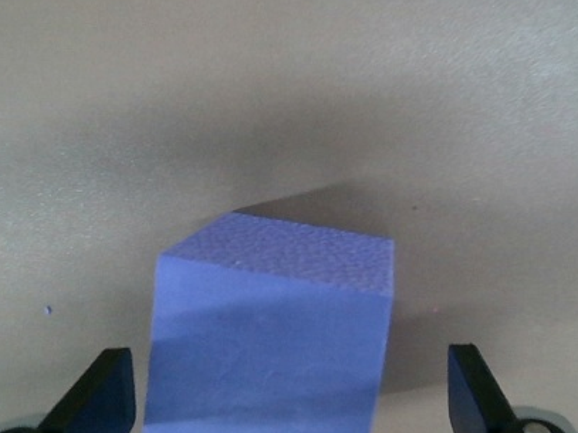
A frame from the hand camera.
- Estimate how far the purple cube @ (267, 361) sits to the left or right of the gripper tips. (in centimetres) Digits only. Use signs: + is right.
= -0.5
